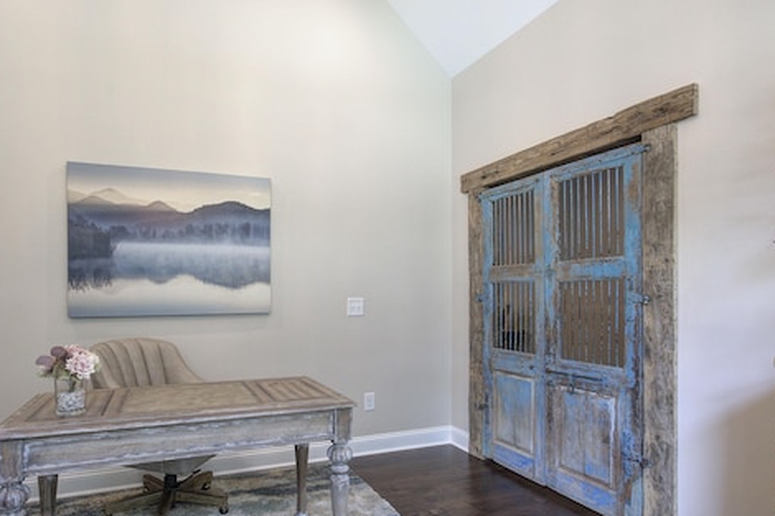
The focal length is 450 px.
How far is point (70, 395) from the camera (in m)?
1.689
